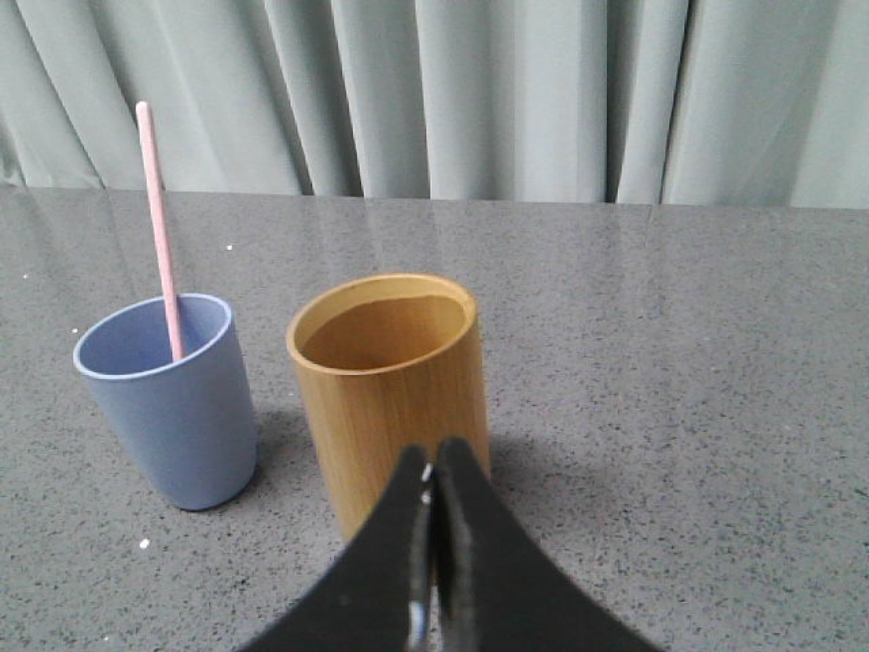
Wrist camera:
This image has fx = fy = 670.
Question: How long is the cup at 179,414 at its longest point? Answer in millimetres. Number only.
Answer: 119

